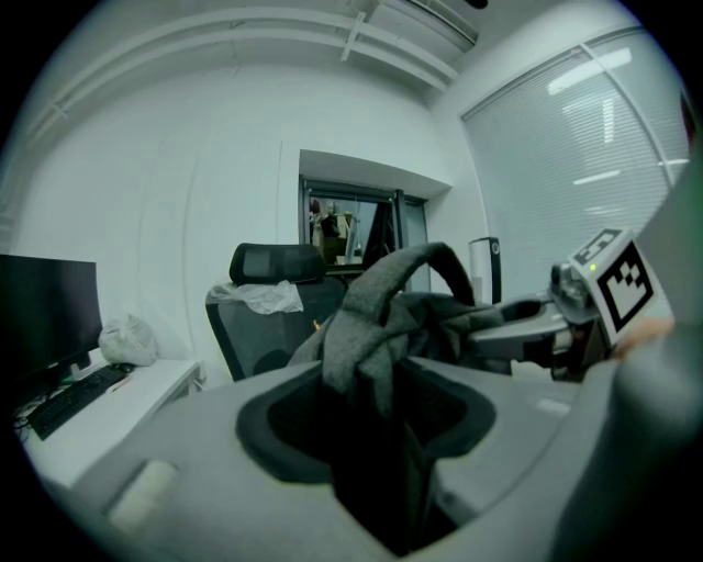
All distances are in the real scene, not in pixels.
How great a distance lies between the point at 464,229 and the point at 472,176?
46.0 centimetres

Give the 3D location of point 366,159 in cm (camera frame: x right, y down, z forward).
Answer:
(6.2, -79.1, 95.5)

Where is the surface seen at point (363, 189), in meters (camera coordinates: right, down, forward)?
(0.051, -0.742, 1.264)

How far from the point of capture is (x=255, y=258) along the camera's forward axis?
59.4 cm

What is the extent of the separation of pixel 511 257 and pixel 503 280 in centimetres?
18.4

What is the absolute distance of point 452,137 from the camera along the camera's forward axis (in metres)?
1.114

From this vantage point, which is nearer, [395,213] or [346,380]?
[346,380]

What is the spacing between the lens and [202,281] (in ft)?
2.154

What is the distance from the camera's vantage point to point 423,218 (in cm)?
163.4

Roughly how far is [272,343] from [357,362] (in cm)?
58.2

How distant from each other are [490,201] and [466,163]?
0.398 m

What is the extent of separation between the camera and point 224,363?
0.688 meters

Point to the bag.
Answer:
[388,310]

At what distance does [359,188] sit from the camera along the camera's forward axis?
4.120ft

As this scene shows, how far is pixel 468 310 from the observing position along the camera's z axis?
14.3 cm

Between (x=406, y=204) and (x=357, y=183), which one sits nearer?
(x=357, y=183)

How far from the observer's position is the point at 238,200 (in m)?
0.707

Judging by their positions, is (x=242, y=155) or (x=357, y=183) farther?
(x=357, y=183)
